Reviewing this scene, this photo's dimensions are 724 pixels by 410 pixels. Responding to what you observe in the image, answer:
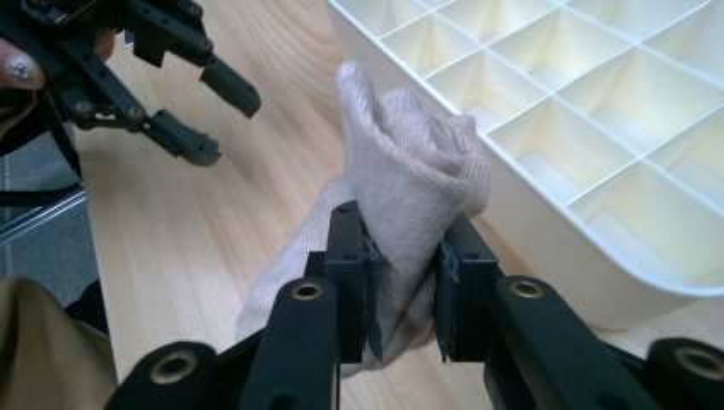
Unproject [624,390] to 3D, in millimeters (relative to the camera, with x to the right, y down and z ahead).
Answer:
(32, 23, 45)

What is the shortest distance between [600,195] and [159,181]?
0.304m

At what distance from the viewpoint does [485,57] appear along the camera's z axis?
238 millimetres

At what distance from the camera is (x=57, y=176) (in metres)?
1.264

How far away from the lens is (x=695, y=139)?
202mm

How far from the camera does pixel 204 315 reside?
0.752 ft

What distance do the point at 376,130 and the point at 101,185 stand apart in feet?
1.046

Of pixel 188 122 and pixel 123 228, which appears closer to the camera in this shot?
pixel 123 228

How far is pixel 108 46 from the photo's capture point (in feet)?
0.768

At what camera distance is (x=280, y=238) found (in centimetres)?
24.9

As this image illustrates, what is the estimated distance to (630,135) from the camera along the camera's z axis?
23.6 centimetres

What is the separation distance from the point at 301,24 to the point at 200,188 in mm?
207

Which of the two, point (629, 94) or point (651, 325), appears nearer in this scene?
point (651, 325)

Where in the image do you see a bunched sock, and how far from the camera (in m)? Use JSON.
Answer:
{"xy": [410, 187], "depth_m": 0.078}

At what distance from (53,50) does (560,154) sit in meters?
0.284

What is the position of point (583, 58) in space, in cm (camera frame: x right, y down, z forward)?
(15.1, -9.9, 25.0)

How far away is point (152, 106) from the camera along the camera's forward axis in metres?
0.355

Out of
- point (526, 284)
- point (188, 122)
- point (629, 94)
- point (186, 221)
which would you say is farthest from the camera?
point (188, 122)
